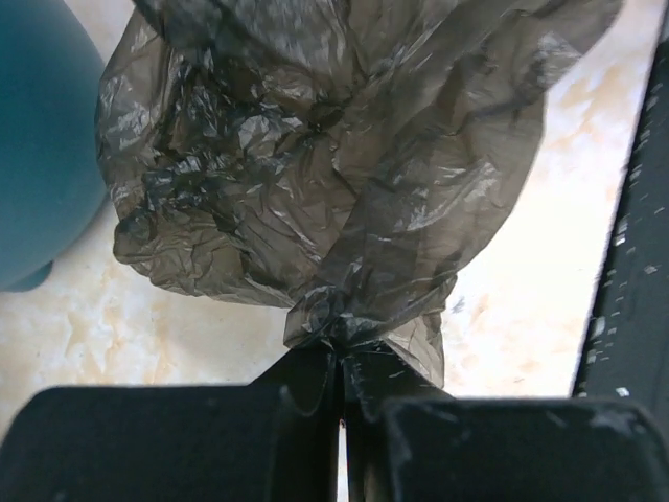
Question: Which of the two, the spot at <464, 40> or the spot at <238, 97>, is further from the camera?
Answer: spot at <238, 97>

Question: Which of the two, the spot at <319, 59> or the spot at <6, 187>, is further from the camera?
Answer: spot at <6, 187>

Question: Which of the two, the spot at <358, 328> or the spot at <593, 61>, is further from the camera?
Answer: spot at <593, 61>

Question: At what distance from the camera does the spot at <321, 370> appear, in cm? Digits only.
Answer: 8.9

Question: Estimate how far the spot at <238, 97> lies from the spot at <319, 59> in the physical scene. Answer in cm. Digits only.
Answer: 3.2

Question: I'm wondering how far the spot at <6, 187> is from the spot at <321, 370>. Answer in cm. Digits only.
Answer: 19.8

